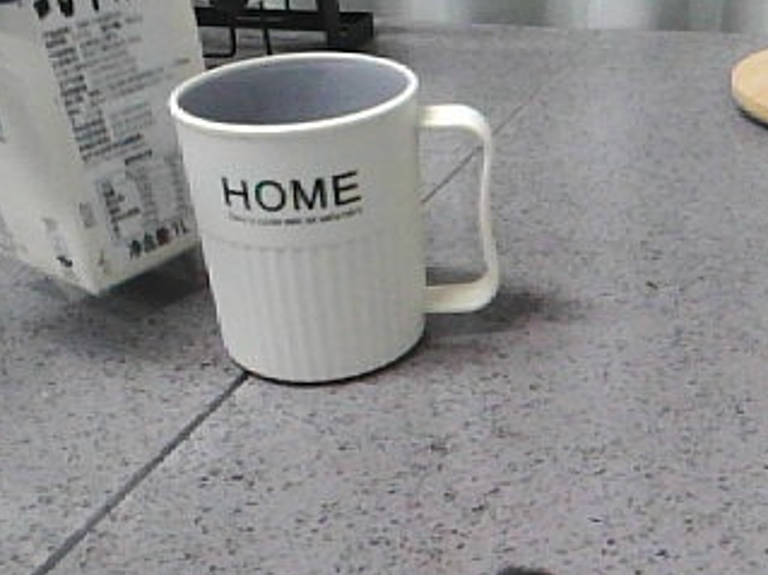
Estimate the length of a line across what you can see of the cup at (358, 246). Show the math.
Physical span ~ 11.4 cm
Opposite edges: (316, 54), (385, 364)
Apparent span = sqrt((385 - 316)**2 + (364 - 54)**2) = 318 px
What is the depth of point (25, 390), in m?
0.423
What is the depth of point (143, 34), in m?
0.420
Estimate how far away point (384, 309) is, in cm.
41.1
